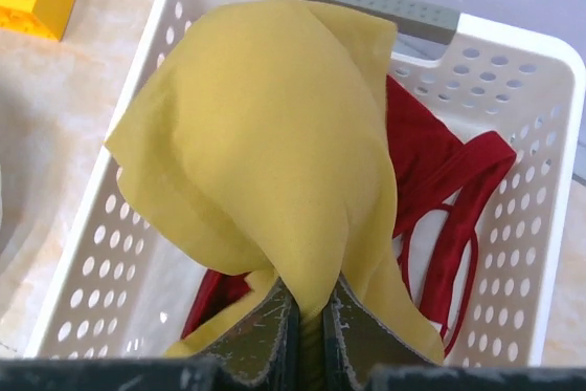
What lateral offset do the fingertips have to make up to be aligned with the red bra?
right: 0.069 metres

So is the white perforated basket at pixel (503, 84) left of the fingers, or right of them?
right

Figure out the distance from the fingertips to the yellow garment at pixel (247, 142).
~0.051 metres

